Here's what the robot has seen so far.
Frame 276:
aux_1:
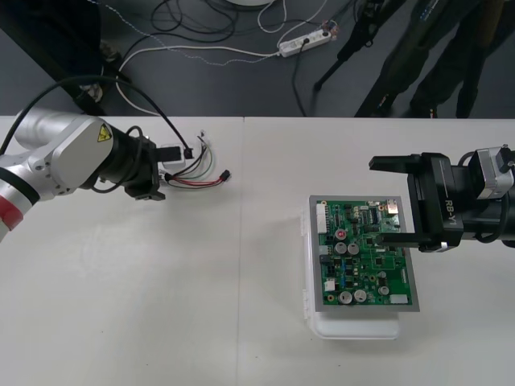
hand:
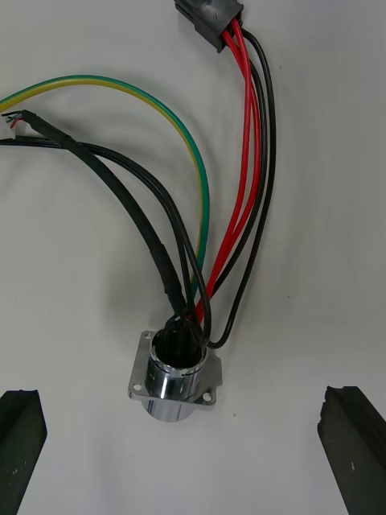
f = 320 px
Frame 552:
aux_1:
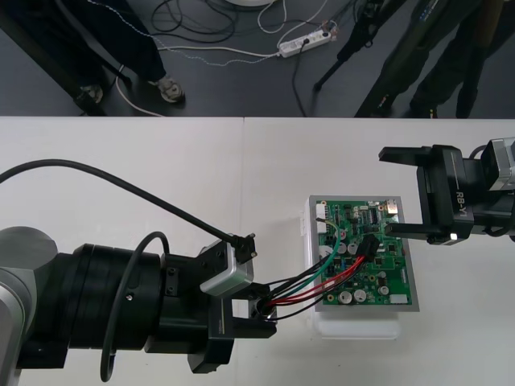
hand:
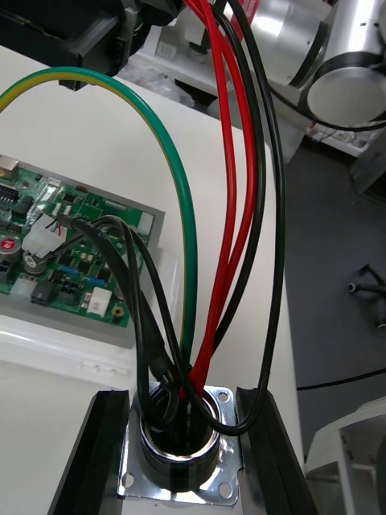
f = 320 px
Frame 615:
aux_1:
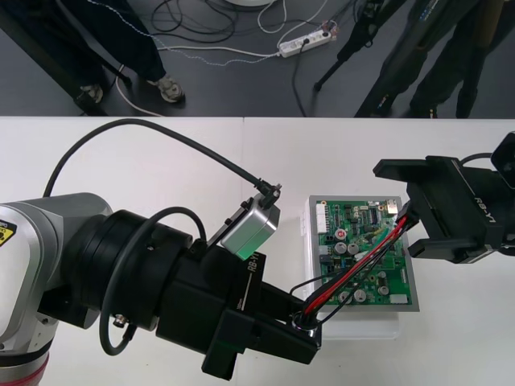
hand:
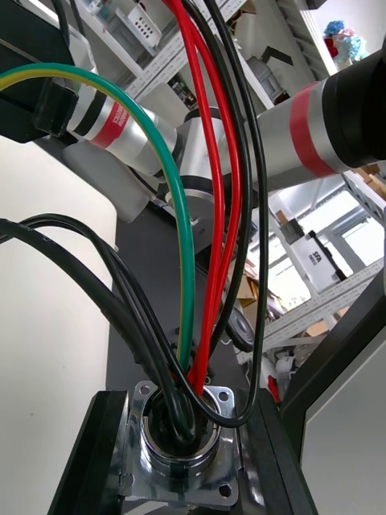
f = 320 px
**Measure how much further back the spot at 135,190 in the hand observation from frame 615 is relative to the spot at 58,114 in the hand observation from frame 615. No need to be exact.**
Approximately 61 inches

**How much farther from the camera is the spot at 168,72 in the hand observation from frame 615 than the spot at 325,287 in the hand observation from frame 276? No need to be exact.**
75 inches

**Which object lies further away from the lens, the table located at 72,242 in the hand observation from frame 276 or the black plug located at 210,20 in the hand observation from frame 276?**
The table

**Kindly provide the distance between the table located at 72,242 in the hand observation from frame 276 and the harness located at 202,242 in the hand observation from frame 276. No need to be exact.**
Approximately 2 inches

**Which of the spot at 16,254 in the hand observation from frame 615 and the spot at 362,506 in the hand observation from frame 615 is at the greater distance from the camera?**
The spot at 16,254 in the hand observation from frame 615

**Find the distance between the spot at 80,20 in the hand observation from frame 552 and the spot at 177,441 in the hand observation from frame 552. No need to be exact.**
Approximately 9 inches

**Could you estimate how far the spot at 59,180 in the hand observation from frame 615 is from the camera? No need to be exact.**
Approximately 30 inches

